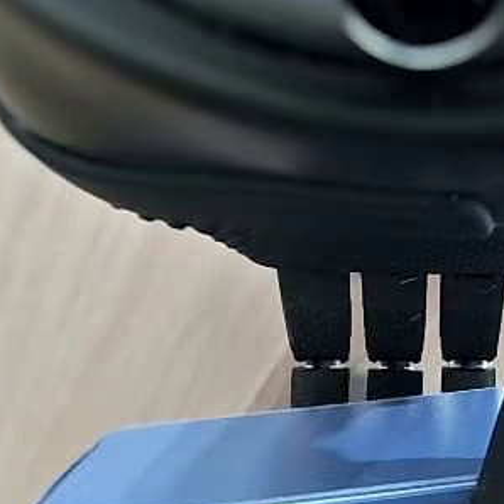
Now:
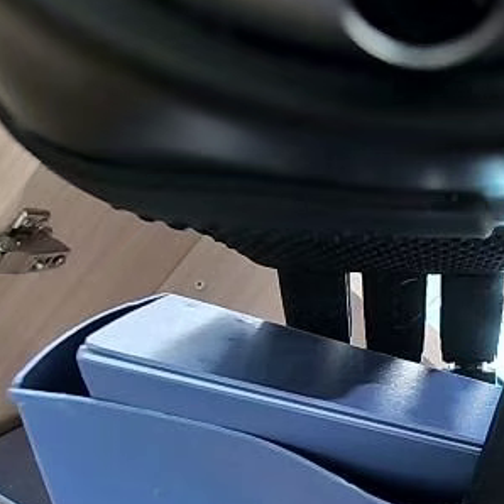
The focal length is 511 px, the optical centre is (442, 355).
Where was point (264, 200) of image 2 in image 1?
on the gripper
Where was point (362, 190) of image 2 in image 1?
on the gripper
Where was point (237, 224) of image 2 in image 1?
on the gripper
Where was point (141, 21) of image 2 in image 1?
on the gripper
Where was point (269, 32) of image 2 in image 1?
on the gripper
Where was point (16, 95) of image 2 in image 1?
on the gripper
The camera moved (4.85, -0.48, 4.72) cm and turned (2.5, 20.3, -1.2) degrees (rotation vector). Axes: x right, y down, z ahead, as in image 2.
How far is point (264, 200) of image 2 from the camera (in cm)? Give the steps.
In image 1: it moves with the camera, so can't triangulate
Depth by eye: about 6.2 cm
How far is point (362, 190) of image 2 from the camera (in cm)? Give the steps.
In image 1: it moves with the camera, so can't triangulate
Depth by eye: about 6.1 cm
